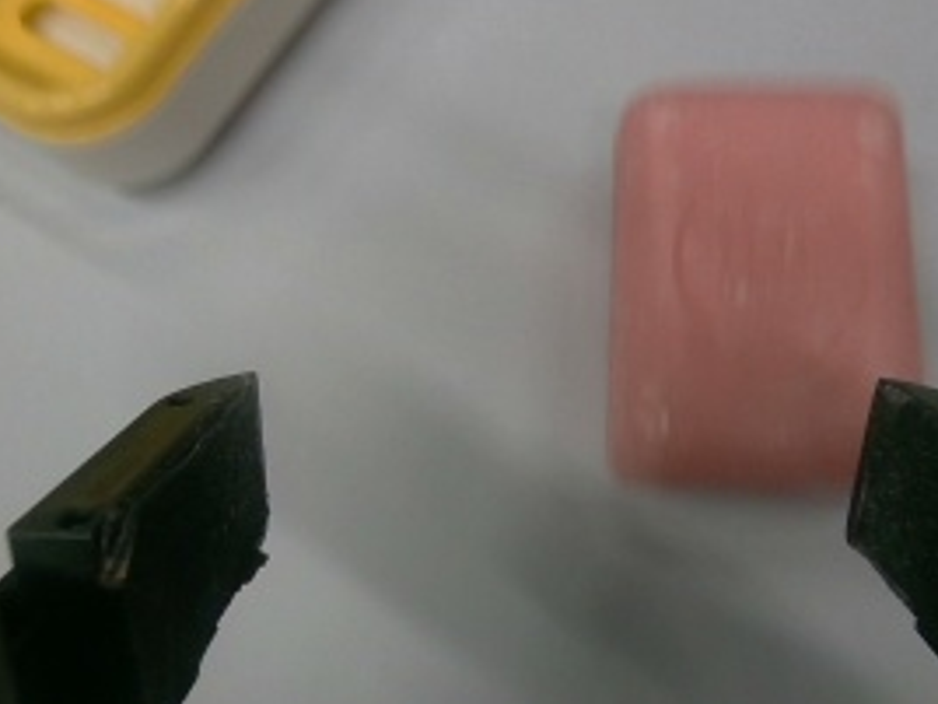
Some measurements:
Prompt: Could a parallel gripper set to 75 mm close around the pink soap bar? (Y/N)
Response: Y

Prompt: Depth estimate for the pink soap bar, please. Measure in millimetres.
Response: roughly 132 mm

